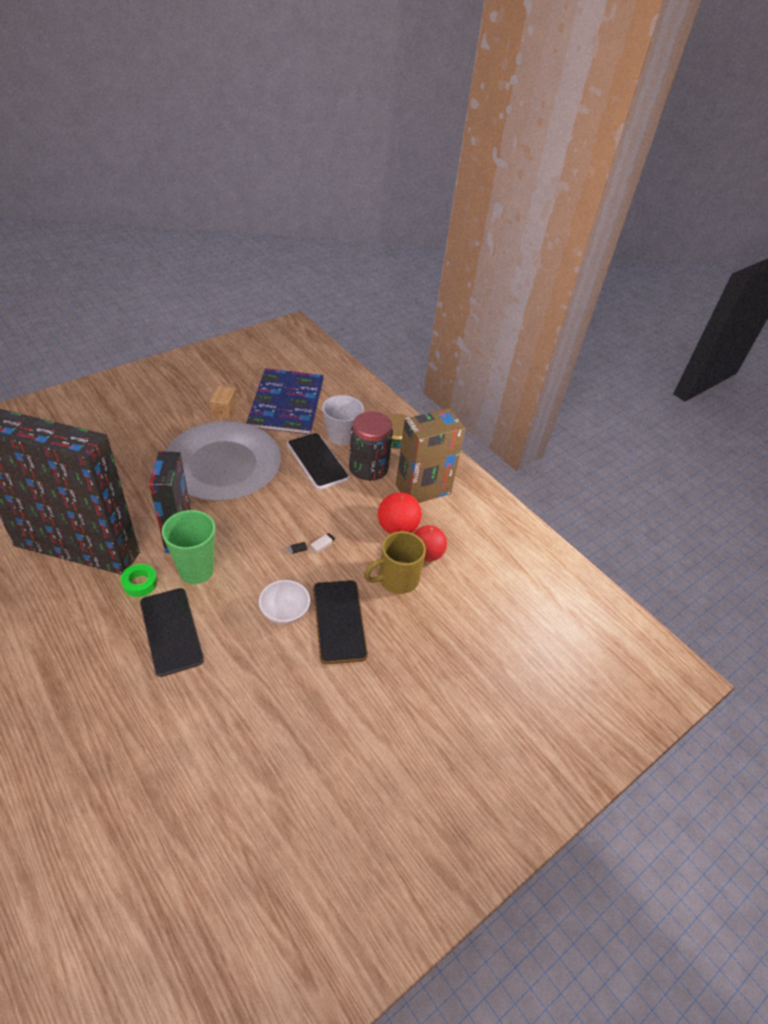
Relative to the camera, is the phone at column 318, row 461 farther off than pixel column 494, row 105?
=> No.
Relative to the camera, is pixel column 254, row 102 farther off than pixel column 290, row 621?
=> Yes.
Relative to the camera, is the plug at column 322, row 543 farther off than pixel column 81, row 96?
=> No.
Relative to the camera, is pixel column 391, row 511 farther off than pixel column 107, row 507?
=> Yes.
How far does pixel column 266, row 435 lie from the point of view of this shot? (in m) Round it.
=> 1.4 metres.
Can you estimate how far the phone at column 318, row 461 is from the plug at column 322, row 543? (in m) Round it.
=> 0.2 metres.
